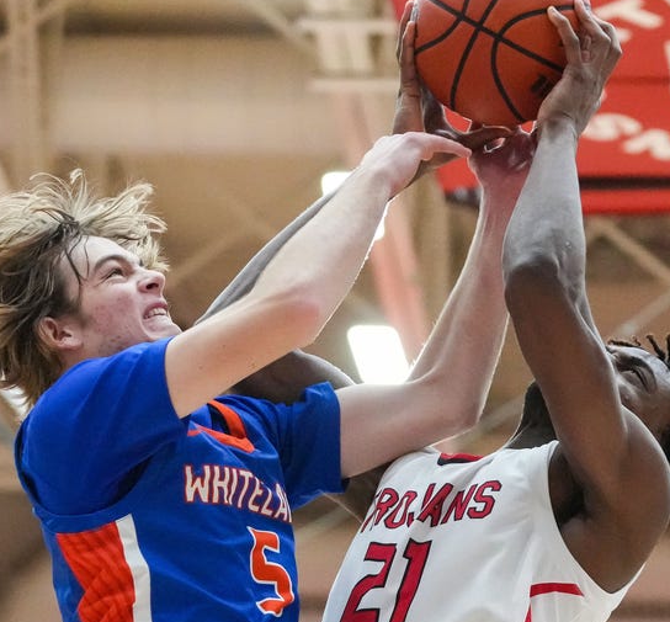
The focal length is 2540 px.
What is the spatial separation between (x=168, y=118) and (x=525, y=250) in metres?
11.6

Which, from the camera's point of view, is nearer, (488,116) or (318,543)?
(488,116)

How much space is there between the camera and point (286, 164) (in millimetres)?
19139

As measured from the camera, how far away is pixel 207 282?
2202cm

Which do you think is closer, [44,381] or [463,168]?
[44,381]

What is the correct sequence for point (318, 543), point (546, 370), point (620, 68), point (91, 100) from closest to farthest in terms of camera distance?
1. point (546, 370)
2. point (620, 68)
3. point (91, 100)
4. point (318, 543)

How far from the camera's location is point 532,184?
507 centimetres

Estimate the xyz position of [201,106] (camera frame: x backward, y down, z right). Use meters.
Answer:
(-16.46, -1.32, -0.87)

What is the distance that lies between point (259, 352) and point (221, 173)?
582 inches

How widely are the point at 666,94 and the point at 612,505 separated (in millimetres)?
5554

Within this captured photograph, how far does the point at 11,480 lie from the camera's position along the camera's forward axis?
933 inches

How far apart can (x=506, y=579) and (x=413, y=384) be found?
2.52ft

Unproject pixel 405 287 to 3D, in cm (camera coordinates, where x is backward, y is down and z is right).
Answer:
(-1729, -16, 48)

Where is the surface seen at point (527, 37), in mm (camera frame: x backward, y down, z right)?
(-5410, -582, 411)

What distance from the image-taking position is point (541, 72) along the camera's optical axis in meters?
5.39

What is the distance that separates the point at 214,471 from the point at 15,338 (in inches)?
23.3

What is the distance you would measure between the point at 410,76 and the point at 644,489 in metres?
1.23

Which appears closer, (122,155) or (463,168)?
(463,168)

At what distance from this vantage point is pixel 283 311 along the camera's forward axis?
4619mm

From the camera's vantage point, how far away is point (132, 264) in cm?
533

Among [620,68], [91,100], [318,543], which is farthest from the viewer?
[318,543]

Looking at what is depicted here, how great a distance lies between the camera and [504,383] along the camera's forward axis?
926 inches

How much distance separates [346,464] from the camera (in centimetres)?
562
